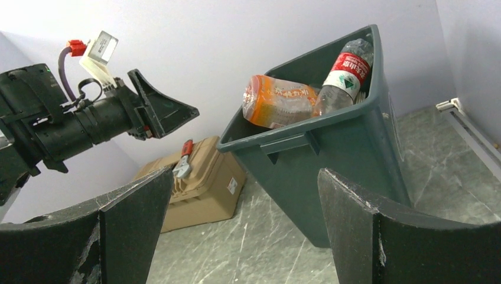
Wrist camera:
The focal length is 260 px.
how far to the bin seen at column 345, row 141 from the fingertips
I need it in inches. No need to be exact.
Approx. 9 in
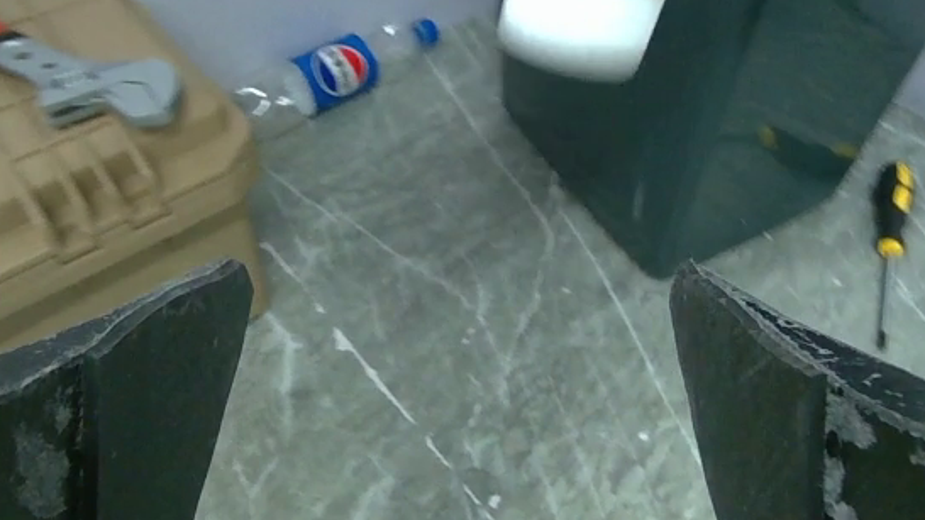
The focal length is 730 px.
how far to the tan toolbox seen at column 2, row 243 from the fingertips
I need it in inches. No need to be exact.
Approx. 13 in
